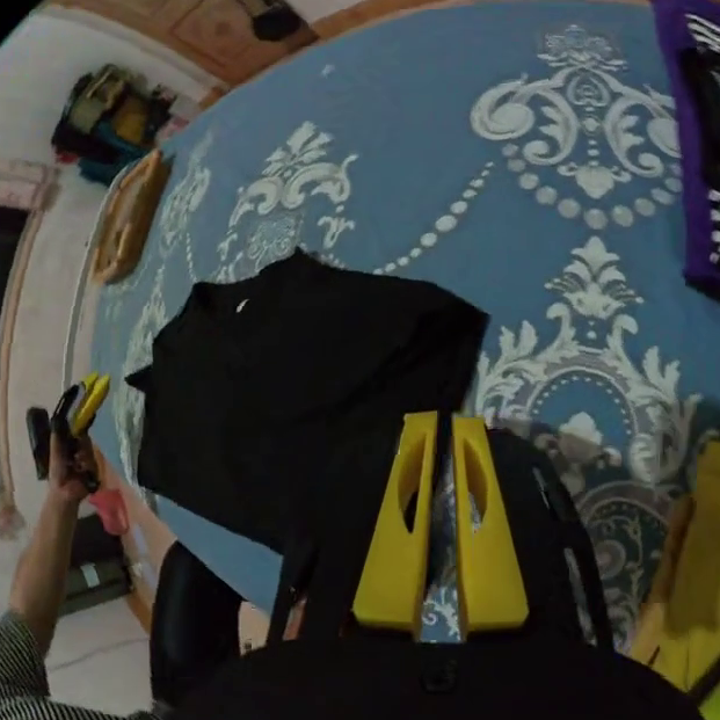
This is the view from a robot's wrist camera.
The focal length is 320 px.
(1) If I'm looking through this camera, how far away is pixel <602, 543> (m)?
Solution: 0.166
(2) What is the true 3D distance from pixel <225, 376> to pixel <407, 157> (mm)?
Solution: 341
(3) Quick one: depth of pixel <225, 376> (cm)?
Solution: 42.7
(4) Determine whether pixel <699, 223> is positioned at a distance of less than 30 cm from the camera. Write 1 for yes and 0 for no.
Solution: 1
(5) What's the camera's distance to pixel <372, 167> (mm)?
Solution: 355
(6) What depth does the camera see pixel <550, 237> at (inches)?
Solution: 9.1
